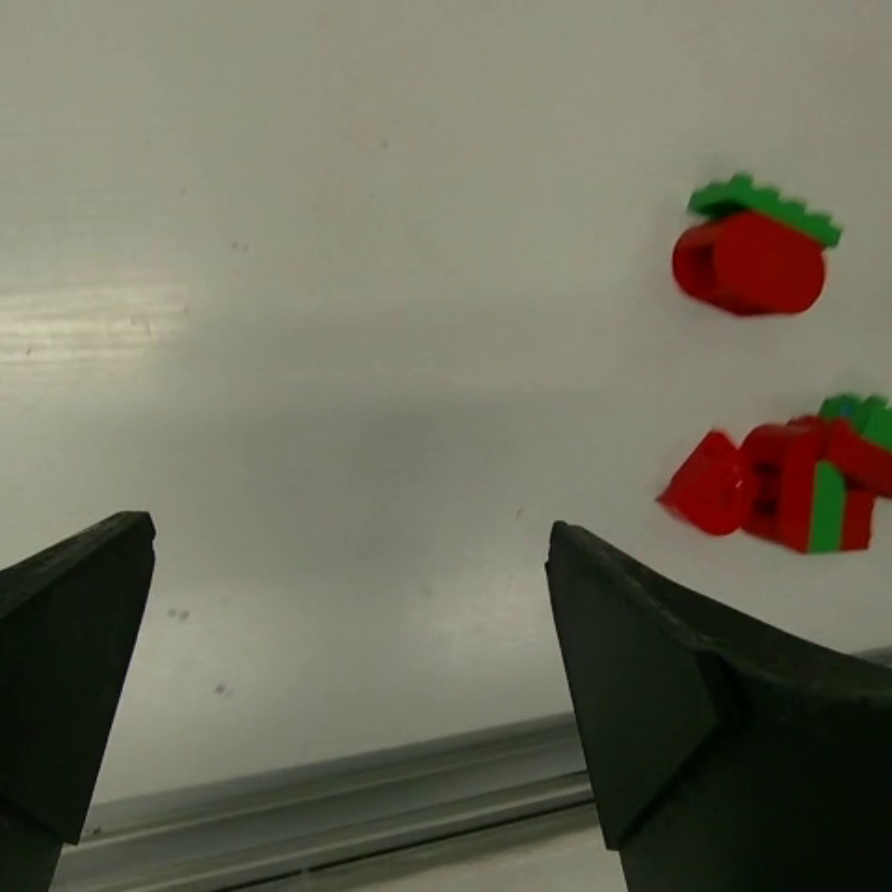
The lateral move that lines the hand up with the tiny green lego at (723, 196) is 16.2 cm to the right.
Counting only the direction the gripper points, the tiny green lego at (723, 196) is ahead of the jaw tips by 21.8 cm.
